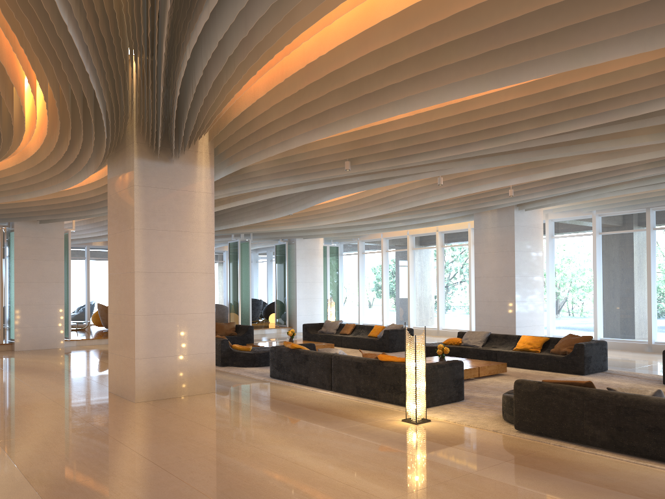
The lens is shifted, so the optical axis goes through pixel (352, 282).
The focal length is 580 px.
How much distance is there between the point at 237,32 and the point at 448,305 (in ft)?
50.1

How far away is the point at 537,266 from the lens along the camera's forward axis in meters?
14.7

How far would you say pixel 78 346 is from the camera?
662 inches

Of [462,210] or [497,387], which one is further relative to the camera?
[462,210]

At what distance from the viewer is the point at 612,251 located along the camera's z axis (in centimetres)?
1495

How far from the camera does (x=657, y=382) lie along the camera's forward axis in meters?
9.52

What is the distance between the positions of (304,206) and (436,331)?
7798 mm

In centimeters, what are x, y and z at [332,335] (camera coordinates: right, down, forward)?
(-54, 146, 1597)

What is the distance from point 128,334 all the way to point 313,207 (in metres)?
8.60

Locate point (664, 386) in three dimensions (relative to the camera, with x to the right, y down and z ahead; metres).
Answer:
(4.95, 1.64, 9.14)

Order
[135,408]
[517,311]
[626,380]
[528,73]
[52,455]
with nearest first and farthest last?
[528,73], [52,455], [135,408], [626,380], [517,311]

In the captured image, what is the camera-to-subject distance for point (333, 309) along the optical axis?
18112 mm

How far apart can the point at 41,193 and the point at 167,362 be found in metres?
5.31

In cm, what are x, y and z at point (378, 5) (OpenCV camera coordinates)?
(22, -241, 502)

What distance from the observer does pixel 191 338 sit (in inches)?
347

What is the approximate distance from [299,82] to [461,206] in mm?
8261

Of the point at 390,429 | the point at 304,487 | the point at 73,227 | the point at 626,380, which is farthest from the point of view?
the point at 73,227

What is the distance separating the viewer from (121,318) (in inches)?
344

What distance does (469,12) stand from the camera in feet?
16.0

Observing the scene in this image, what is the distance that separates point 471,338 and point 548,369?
220 cm

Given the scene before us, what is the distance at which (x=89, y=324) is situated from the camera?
23919 mm

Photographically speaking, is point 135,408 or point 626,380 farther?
point 626,380

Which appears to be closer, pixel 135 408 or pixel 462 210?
pixel 135 408
